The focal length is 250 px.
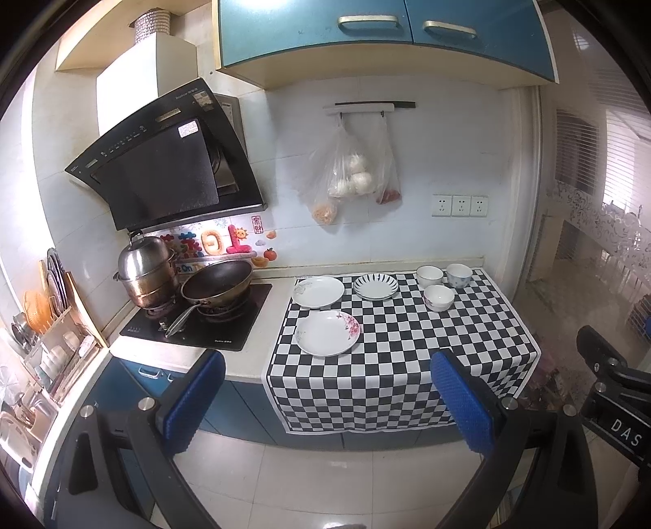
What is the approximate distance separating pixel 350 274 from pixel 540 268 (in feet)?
3.264

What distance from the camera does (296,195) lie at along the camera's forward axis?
1.009m

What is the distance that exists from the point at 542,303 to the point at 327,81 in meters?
1.315

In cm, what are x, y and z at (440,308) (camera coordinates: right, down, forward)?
(41.1, 10.8, 84.4)

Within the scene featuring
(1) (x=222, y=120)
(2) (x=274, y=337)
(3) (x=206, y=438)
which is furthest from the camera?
(3) (x=206, y=438)

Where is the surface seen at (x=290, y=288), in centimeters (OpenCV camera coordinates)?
(-16.9, 4.4, 112.1)

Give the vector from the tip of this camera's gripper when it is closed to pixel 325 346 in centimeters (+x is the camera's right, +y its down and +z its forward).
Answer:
(-0.9, 18.1, 64.6)

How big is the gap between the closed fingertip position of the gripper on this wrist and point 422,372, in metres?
0.627

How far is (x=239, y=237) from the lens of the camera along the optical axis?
3.740 ft

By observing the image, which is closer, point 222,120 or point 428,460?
point 222,120

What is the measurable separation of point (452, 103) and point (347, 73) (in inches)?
17.30

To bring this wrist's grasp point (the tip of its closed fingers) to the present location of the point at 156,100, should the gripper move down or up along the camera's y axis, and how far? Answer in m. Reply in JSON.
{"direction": "up", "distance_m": 0.544}

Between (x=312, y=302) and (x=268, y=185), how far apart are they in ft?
1.727

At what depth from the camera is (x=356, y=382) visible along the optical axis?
0.665 meters

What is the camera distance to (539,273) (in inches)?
36.70

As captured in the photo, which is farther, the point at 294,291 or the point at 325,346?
the point at 294,291

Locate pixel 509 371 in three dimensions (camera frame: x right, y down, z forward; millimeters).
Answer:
(595, 304, 618)

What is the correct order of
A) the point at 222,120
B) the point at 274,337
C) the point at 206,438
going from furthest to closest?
1. the point at 206,438
2. the point at 274,337
3. the point at 222,120

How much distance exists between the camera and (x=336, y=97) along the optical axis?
2.518 feet

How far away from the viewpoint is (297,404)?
0.729 m

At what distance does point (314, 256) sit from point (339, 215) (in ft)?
0.775

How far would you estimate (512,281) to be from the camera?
1003 mm

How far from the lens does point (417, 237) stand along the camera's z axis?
1079 mm

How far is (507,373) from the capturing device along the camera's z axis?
624mm

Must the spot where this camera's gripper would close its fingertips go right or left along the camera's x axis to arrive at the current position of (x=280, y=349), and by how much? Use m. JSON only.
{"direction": "left", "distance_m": 0.157}

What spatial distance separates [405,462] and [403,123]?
161.4cm

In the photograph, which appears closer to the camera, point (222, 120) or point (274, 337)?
point (222, 120)
